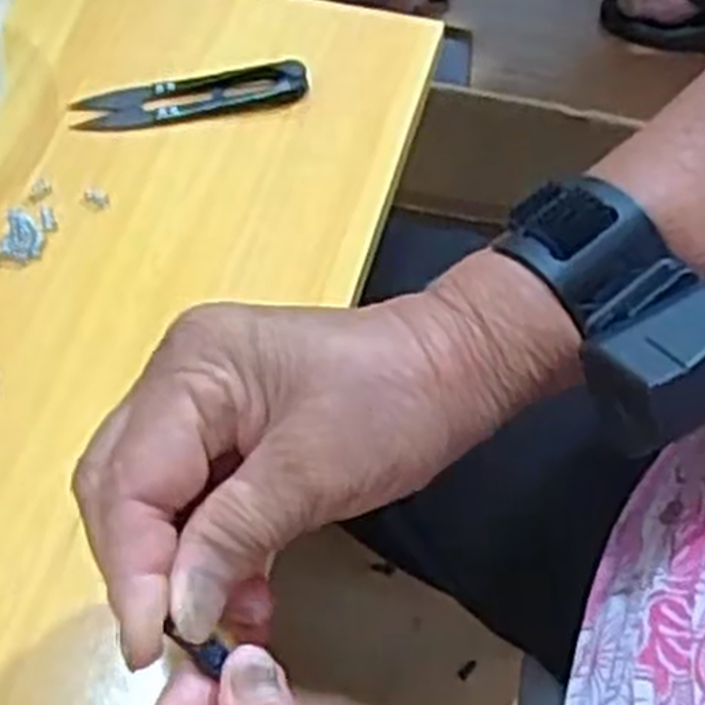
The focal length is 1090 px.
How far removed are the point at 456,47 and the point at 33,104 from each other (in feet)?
2.257

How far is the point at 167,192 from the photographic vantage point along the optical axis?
46.5 centimetres

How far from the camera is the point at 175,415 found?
0.277m

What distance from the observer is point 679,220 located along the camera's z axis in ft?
1.020

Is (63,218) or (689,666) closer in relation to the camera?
(689,666)

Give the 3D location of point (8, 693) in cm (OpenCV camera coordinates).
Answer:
(-11.1, 11.0, 34.9)

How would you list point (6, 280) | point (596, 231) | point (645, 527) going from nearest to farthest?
1. point (596, 231)
2. point (645, 527)
3. point (6, 280)

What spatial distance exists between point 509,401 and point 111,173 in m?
0.235

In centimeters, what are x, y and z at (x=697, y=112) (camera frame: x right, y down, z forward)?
(10.2, -7.1, 32.4)

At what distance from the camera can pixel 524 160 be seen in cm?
88.6

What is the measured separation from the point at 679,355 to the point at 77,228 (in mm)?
272

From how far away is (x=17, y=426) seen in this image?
0.401m

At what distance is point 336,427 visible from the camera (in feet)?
0.937

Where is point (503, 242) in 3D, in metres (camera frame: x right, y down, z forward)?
(0.044, -0.032, 0.320)

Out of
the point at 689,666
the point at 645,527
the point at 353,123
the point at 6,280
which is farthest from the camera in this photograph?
the point at 353,123

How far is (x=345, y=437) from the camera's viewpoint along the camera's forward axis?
28.7cm

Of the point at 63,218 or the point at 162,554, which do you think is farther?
the point at 63,218

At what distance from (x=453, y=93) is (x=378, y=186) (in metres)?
0.403

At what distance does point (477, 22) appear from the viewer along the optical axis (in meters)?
1.292

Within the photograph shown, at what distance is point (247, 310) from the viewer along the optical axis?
292 millimetres

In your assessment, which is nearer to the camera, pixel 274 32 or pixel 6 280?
pixel 6 280

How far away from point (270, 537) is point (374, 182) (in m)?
0.226

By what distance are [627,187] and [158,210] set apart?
0.704 ft
